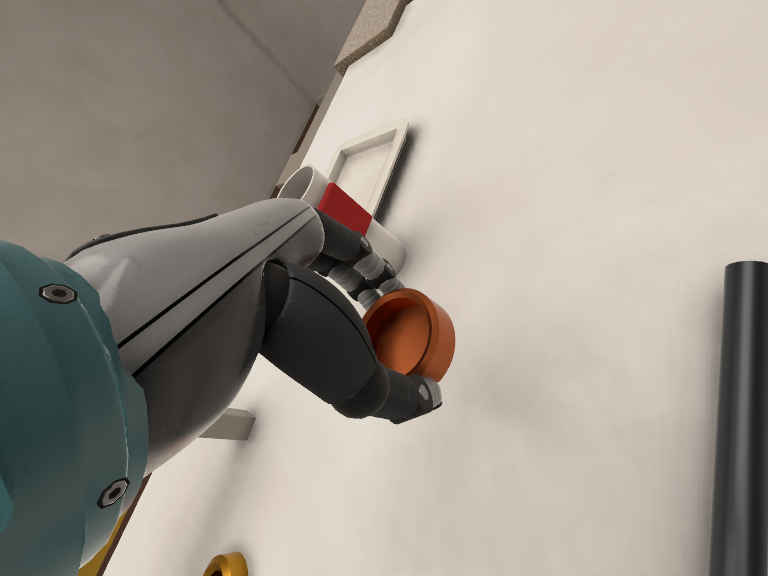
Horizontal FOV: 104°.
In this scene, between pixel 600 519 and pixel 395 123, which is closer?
pixel 600 519

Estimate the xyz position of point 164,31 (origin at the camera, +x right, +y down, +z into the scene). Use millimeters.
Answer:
(-1842, -2153, 2539)

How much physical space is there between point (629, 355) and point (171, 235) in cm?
24.1

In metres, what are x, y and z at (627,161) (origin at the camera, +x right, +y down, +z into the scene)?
(0.192, -0.100, 0.238)

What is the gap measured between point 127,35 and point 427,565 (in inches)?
145.27

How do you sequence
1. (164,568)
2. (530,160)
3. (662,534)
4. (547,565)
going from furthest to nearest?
(164,568), (530,160), (547,565), (662,534)

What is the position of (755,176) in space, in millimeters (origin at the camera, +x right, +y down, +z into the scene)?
(229, -69, 187)

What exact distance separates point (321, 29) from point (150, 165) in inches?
75.70

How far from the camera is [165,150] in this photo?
8.533 feet

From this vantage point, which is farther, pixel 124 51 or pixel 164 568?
pixel 124 51

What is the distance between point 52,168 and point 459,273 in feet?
10.372

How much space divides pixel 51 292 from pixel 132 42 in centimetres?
362.6

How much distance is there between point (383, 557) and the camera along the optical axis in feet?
0.759

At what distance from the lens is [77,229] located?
2.255 m

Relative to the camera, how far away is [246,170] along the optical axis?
121.71 inches

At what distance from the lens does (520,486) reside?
0.197m

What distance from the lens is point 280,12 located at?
271.5 cm

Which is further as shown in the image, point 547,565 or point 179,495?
point 179,495

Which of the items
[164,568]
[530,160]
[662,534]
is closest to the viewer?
[662,534]

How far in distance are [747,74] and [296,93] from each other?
4006mm

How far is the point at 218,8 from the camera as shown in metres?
2.810

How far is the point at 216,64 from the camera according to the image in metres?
2.831

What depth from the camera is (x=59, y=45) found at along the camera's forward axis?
6.979 feet
